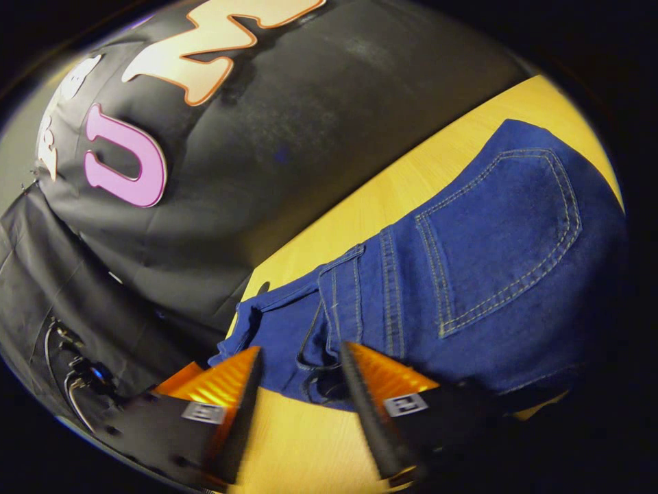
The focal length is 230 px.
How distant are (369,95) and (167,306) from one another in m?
0.839

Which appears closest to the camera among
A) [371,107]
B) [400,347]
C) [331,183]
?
[400,347]

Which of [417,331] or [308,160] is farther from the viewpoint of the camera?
[308,160]

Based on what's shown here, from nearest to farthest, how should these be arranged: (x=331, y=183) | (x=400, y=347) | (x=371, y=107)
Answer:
(x=400, y=347)
(x=371, y=107)
(x=331, y=183)

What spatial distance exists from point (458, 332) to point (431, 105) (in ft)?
1.294

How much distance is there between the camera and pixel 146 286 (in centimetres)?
51.2

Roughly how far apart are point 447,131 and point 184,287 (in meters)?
0.782

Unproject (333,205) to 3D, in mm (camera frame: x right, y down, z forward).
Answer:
(10, -96, 442)

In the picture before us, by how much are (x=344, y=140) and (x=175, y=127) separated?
0.287 m

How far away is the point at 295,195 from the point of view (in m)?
0.412

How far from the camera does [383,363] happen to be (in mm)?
104

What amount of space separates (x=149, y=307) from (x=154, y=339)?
134 millimetres

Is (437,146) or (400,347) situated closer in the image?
(400,347)

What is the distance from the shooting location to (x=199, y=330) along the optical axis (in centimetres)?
60.5

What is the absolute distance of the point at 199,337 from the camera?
586 mm

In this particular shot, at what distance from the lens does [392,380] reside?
0.086 meters

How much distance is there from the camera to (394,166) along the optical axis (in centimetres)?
36.4

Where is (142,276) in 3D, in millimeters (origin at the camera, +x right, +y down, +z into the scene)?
(-570, 100, 492)

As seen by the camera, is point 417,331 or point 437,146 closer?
point 417,331

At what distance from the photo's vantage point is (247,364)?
0.102 metres

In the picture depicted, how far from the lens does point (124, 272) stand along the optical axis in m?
0.472

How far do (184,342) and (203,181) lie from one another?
0.581 meters

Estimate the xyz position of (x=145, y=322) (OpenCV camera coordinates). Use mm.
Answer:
(-583, 277, 484)
